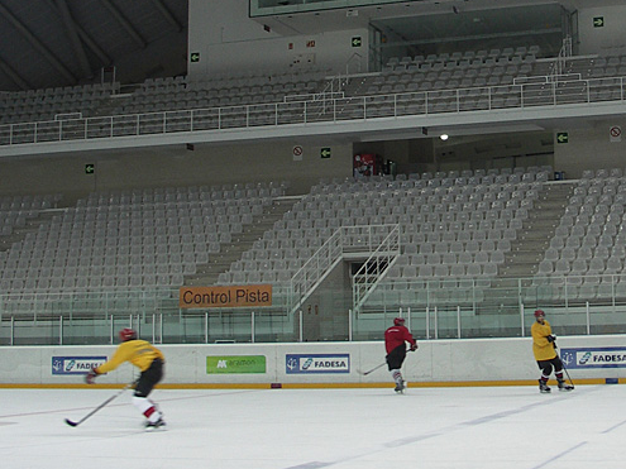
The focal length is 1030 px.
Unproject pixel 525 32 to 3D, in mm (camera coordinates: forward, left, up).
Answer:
(32860, -6817, 6559)

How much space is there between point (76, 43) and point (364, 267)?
18.5 m

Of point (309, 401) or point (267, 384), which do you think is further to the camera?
point (267, 384)

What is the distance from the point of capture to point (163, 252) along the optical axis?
2836 cm

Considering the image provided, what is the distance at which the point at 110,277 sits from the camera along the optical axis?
26644 mm

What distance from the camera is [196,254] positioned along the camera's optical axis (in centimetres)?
2768

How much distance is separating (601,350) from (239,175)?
61.0ft

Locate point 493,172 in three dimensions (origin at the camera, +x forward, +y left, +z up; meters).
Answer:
(29.95, -5.27, 1.82)

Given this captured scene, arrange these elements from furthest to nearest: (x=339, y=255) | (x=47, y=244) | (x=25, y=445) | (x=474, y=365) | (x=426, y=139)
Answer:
1. (x=426, y=139)
2. (x=47, y=244)
3. (x=339, y=255)
4. (x=474, y=365)
5. (x=25, y=445)

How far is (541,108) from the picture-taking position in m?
27.2

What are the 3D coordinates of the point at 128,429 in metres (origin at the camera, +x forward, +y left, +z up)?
(11.65, 1.96, -2.10)

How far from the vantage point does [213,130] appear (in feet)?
101

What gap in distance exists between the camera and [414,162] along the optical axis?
117 feet

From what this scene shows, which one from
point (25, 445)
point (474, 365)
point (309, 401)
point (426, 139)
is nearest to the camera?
point (25, 445)

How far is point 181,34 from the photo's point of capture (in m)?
40.4

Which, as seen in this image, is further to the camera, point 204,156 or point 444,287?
point 204,156

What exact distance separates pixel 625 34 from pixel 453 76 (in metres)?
5.53

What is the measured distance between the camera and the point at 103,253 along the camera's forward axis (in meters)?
28.9

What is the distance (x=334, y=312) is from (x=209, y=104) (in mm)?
15049

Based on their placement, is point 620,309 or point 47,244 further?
point 47,244

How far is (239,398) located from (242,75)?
20.5 m

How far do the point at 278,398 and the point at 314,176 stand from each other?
17384mm

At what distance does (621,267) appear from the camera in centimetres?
2075
